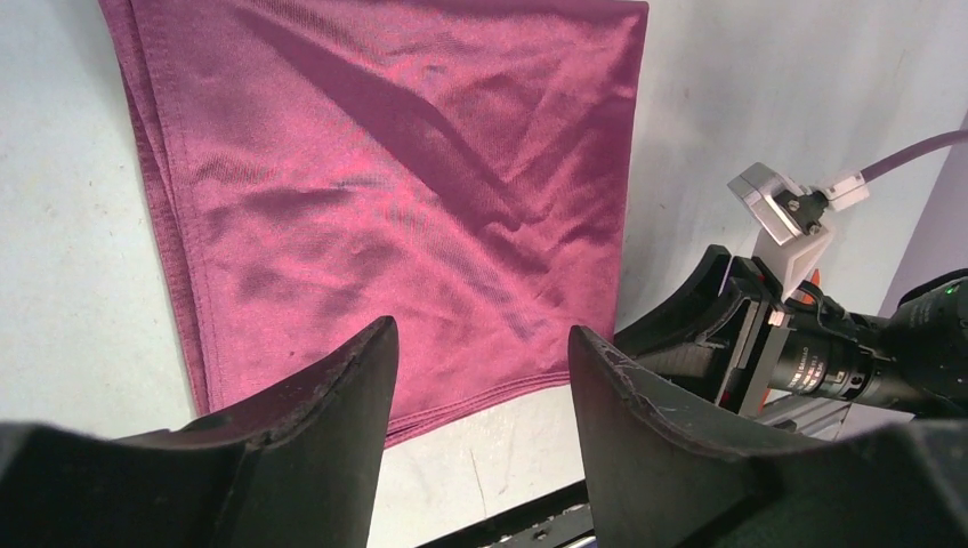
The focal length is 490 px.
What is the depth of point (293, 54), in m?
0.195
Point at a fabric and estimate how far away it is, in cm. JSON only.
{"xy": [385, 142], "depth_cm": 22.7}
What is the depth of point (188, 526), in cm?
5.2
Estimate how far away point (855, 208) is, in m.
0.534
